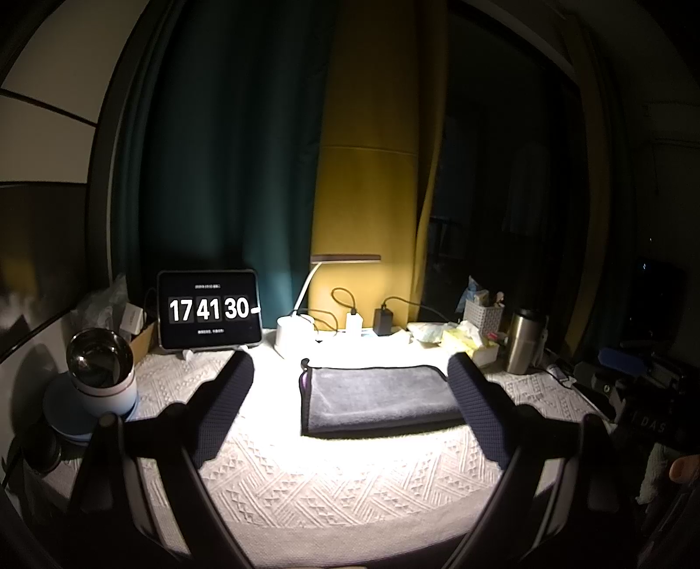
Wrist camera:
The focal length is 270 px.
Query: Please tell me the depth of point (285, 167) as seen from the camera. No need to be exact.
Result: 0.58 m
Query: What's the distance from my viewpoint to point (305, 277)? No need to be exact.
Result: 0.69 m
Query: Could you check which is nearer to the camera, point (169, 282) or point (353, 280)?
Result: Point (169, 282)
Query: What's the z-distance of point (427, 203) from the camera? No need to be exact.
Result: 0.63 m
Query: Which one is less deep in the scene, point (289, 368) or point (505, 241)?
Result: Point (289, 368)
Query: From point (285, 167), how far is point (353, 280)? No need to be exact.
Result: 0.33 m
